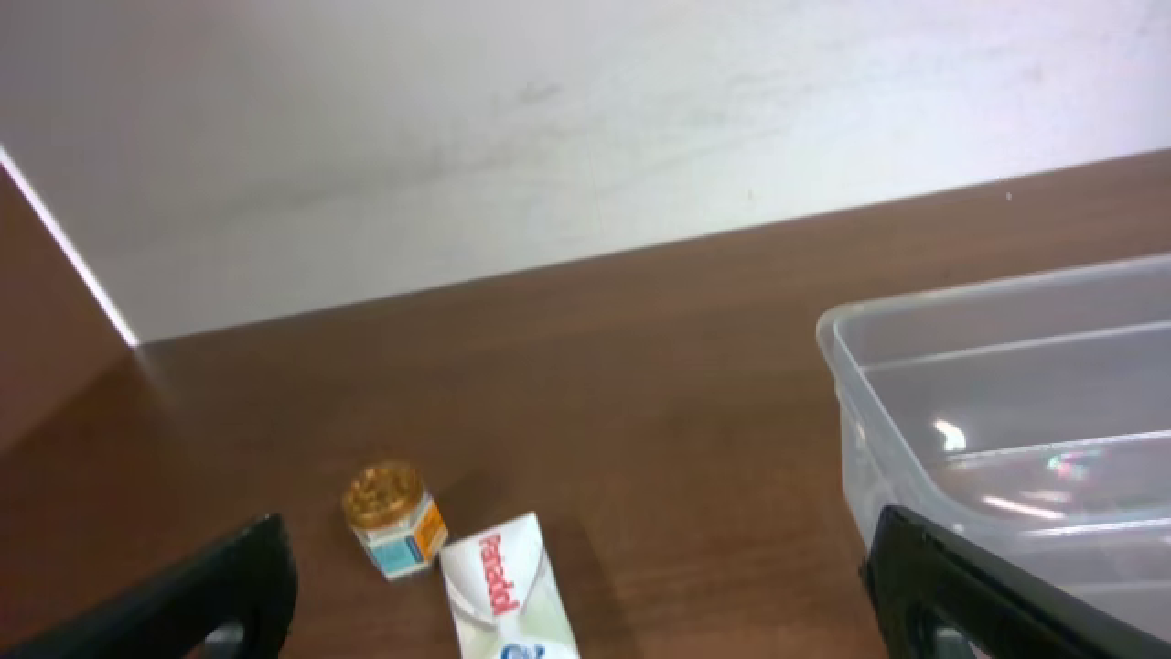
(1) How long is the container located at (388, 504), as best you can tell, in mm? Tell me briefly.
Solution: Looks like 60 millimeters.
